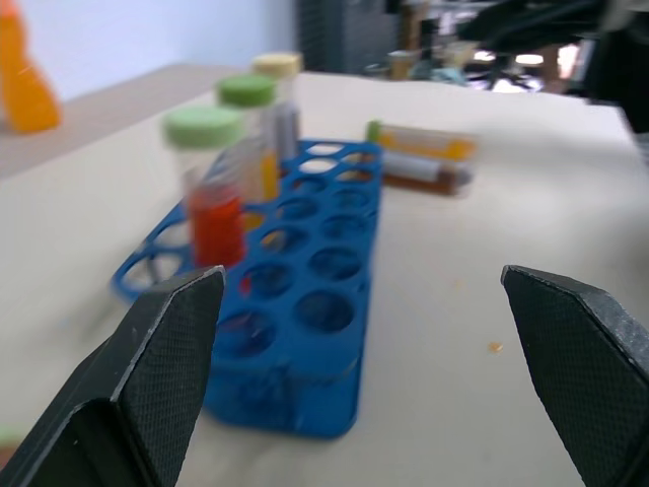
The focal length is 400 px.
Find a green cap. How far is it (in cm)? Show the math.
Position in the image: (193, 127)
Endpoints: (163, 127), (243, 127)
Size in the image = 243 - 163 = 80 px
Real size: about 3.5 cm
Distance = focal length * real size / size in the image = 400 * 3.5 / 80 = 17.5 cm
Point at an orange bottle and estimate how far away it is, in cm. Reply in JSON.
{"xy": [32, 111], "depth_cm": 51.6}
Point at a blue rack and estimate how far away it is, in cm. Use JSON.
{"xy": [287, 355], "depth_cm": 16.1}
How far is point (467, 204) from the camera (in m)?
0.349
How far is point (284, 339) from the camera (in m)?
0.168
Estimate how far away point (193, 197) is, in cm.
18.7
